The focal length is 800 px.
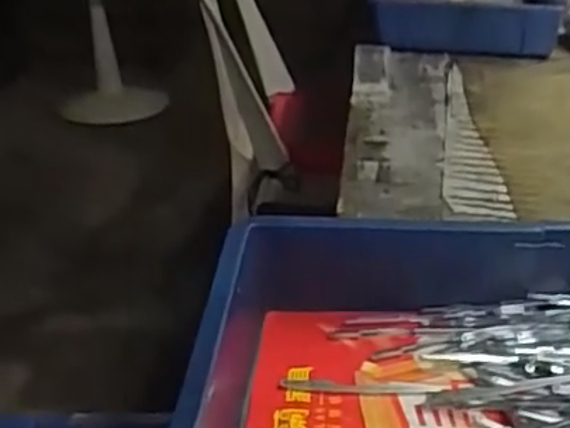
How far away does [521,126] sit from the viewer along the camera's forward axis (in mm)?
951

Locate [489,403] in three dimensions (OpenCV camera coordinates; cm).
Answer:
(12.9, 12.0, 48.8)

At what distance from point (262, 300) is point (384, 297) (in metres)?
0.092

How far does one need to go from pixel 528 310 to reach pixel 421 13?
0.764 meters

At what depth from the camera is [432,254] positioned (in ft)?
1.881

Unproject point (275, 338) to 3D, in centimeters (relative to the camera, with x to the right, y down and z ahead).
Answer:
(-0.6, 8.8, 56.7)

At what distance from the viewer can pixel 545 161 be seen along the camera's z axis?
862 millimetres

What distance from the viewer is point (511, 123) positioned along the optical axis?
96.7cm

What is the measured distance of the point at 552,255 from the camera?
56.5cm

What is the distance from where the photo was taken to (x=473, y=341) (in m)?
0.547

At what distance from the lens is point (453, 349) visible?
543 mm

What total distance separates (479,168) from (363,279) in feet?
1.034

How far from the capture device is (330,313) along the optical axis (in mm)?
589

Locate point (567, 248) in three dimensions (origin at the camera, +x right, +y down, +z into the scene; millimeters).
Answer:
(207, 24, 561)

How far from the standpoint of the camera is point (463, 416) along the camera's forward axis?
48.5 centimetres
